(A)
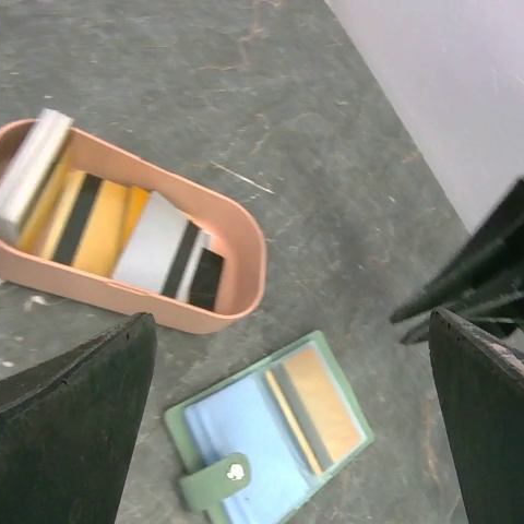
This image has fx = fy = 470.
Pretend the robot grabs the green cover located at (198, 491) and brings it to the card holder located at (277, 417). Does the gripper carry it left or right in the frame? right
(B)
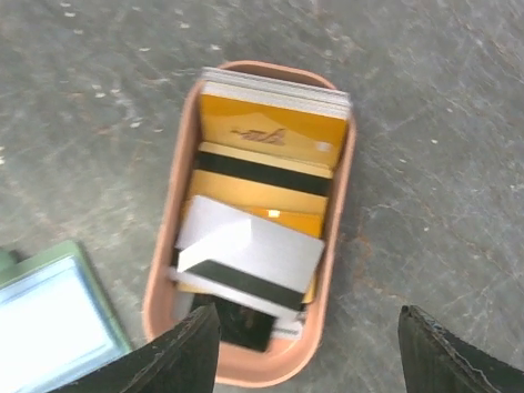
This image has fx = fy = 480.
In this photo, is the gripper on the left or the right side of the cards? right
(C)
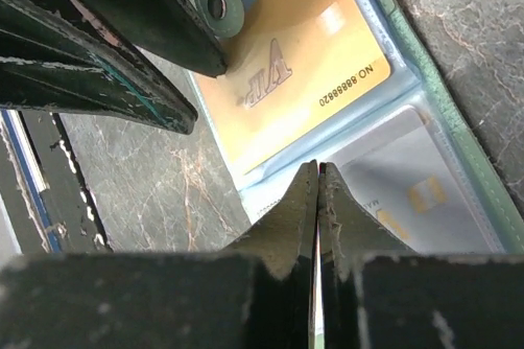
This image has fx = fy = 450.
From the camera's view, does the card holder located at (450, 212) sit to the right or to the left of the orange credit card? right
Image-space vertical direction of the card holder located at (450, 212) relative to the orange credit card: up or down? down
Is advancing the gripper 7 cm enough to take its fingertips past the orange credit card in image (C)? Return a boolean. true
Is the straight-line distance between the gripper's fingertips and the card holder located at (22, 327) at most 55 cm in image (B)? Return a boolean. true
